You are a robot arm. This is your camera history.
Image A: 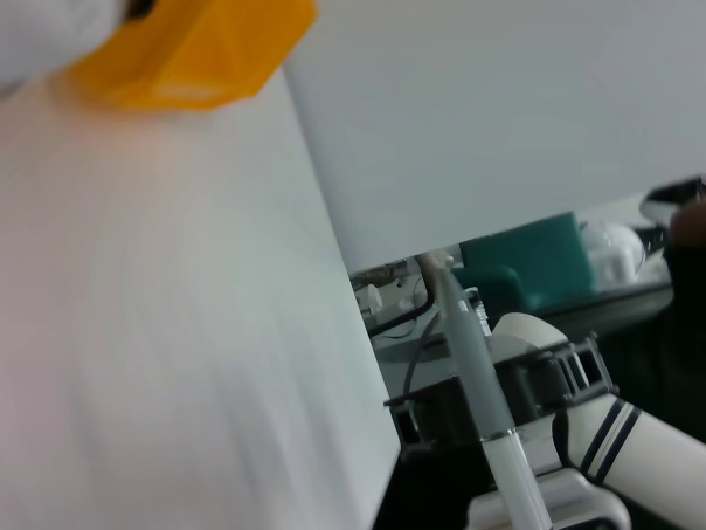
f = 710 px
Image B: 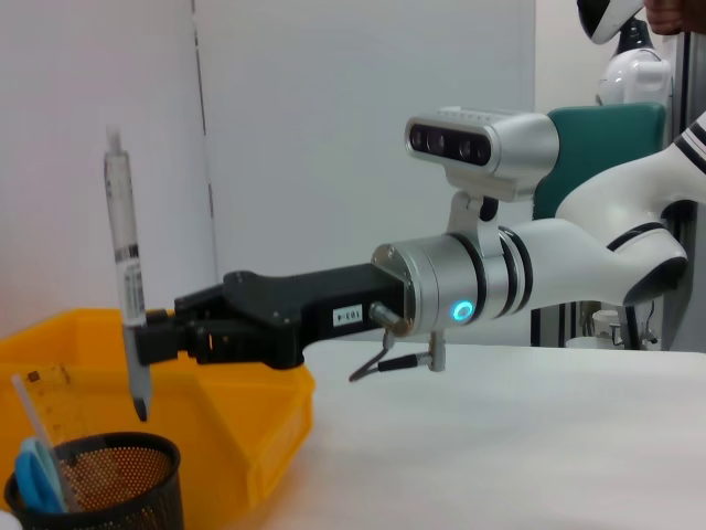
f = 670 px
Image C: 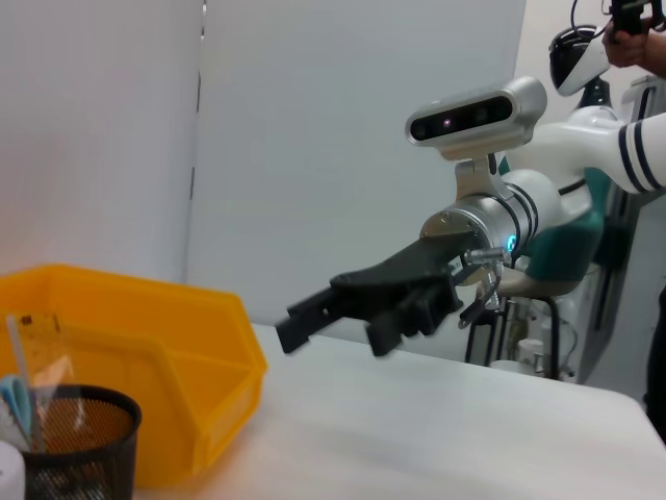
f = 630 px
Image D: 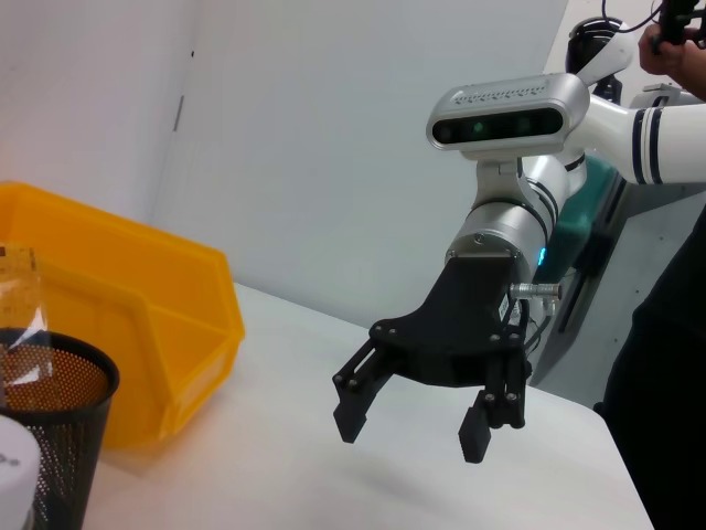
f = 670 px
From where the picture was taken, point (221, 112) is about 82.8 cm away.
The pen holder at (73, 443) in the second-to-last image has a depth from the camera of 38.1 cm.
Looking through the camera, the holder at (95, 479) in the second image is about 37.2 cm away.
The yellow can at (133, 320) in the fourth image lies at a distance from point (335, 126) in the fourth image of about 46.3 cm.
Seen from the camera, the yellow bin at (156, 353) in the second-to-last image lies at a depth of 42.7 cm.
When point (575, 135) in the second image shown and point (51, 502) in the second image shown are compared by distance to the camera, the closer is point (51, 502) in the second image shown.
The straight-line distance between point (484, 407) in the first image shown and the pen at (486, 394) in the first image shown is 0.7 cm.
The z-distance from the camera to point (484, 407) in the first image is 39.7 cm.
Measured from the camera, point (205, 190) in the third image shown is 87.7 cm away.
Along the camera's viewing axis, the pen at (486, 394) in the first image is 39.8 cm out.
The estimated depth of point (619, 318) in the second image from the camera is 177.1 cm.
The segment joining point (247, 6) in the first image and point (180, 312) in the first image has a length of 20.6 cm.
